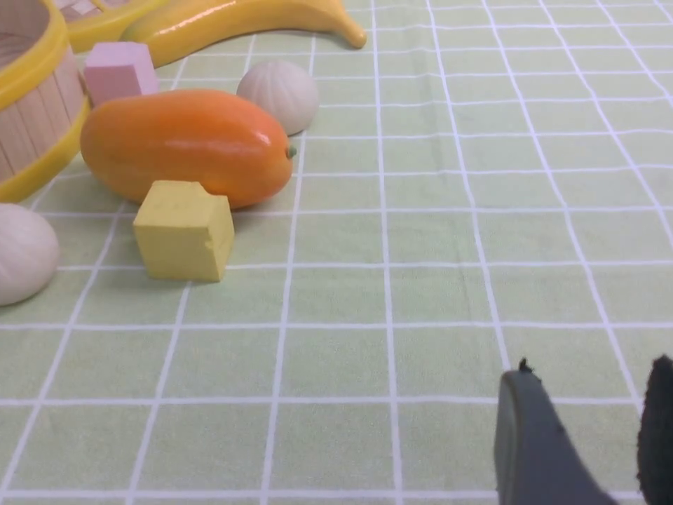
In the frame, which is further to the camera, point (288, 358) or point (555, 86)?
point (555, 86)

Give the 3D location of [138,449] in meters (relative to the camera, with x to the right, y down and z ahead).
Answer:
(-0.075, 0.075, 0.241)

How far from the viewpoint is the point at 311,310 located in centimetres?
28.9

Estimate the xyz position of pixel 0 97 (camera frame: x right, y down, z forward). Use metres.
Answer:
(-0.171, -0.079, 0.328)

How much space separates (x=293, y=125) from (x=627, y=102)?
212 millimetres

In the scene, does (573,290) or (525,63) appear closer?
(573,290)

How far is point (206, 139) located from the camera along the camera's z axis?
12.17 inches

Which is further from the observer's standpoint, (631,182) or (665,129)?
(665,129)

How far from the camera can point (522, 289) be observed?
29.2cm

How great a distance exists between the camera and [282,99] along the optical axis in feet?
1.24

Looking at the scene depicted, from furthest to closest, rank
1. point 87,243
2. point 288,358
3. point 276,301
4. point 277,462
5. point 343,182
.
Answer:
point 343,182, point 87,243, point 276,301, point 288,358, point 277,462

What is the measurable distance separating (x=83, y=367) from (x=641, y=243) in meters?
0.26

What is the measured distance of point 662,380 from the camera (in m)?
0.10

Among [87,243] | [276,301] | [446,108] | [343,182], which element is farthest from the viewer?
[446,108]

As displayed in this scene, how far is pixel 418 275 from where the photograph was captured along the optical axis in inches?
11.88

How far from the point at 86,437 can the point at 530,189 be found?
249 millimetres

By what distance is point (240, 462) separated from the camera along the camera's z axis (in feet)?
0.77

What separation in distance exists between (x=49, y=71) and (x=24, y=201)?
7.3 centimetres

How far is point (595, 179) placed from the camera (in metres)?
0.35

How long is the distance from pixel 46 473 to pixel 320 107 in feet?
0.91

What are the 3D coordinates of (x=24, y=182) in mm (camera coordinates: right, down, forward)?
(-173, -39, 357)

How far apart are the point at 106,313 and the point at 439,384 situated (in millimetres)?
154

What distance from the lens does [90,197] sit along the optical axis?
0.36 metres
